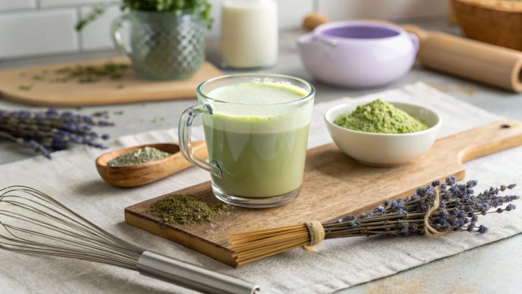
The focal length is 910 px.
the white ceramic bowl further than 410 mm from cam
(a) No (b) Yes
Answer: (b) Yes
For this image, determine the depth of the spot at (287, 34).
(a) 1323 mm (b) 850 mm
Answer: (a) 1323 mm
Farther one, the purple ceramic pot or the dried lavender sprig at pixel (418, 208)?
(a) the purple ceramic pot (b) the dried lavender sprig
Answer: (a) the purple ceramic pot
Which is closer to where the photo was taken from, the glass mug at pixel (253, 137) or the spot at (133, 93)?
(a) the spot at (133, 93) (b) the glass mug at pixel (253, 137)
Answer: (b) the glass mug at pixel (253, 137)
the depth at the wooden spoon?
(a) 786 mm (b) 1355 mm
Answer: (a) 786 mm
